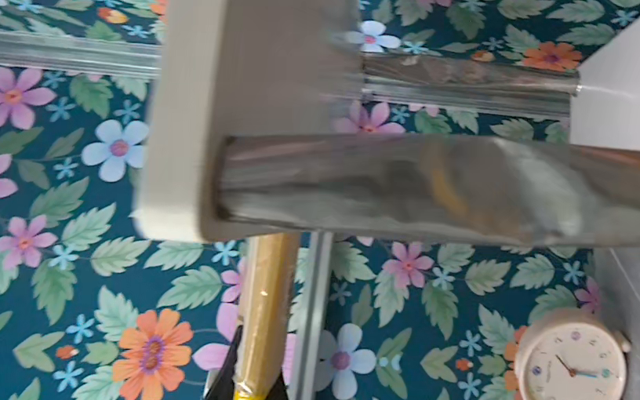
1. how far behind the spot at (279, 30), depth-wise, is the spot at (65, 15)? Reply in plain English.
Taking the spot at (279, 30) as the reference, the spot at (65, 15) is farther away by 61.8 cm.
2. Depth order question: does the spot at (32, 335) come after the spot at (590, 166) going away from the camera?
Yes.
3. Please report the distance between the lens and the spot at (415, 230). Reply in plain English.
The spot at (415, 230) lies at roughly 17.0 cm from the camera.
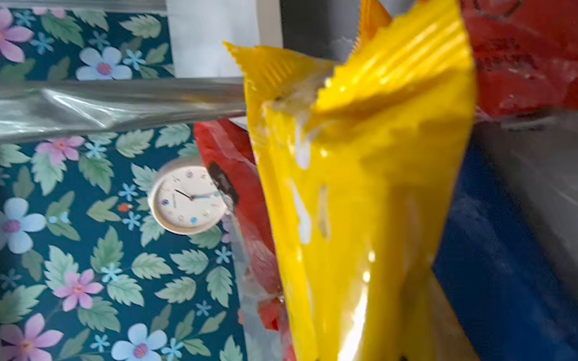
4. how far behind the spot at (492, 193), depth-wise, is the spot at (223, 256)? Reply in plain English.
Taking the spot at (492, 193) as the reference, the spot at (223, 256) is farther away by 73.4 cm.
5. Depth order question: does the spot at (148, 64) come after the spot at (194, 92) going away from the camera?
Yes.
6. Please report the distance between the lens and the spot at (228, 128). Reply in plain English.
The spot at (228, 128) lies at roughly 35.8 cm from the camera.
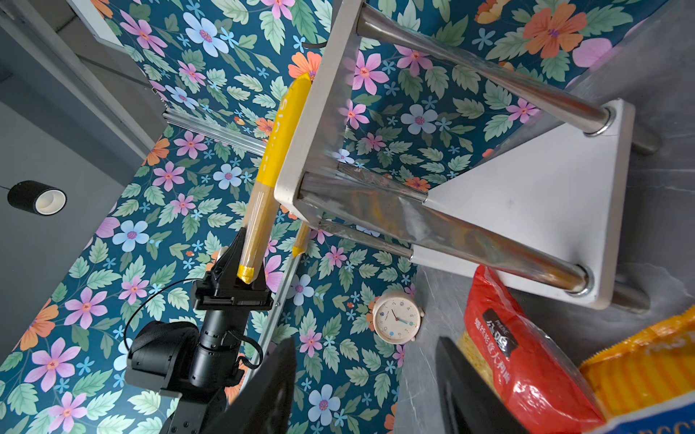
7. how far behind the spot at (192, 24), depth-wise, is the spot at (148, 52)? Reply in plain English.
Taking the spot at (192, 24) as the reference, the spot at (148, 52) is farther away by 10.2 cm.
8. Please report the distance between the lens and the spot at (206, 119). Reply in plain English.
The spot at (206, 119) lies at roughly 81.0 cm from the camera.
